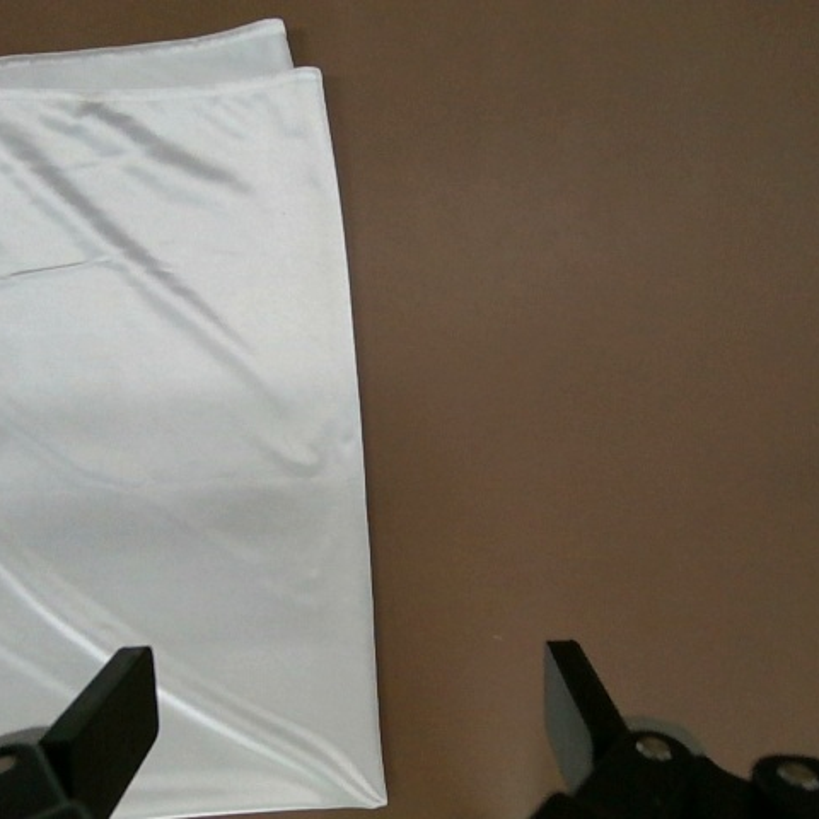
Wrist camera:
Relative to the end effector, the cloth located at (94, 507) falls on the left.
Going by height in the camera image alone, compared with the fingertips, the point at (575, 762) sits lower.
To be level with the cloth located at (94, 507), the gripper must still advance 0.373 m.
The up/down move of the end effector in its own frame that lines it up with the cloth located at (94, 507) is 0.062 m down.
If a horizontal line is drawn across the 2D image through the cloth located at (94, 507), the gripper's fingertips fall below it.
